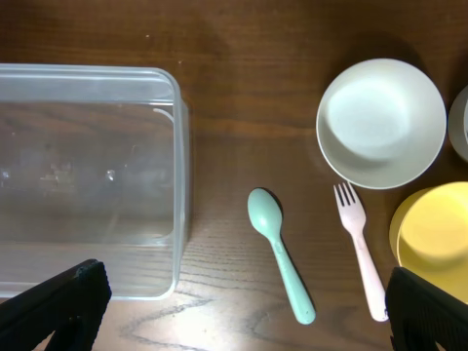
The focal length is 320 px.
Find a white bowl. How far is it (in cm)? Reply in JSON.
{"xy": [380, 112], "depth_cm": 33.3}
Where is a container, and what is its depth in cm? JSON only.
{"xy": [62, 147], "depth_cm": 34.5}
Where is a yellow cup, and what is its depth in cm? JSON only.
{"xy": [456, 237], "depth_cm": 34.0}
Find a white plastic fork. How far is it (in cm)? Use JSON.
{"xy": [348, 201], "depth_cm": 33.7}
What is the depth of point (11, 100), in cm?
34.3
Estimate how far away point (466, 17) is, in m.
0.33
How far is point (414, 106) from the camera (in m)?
0.32
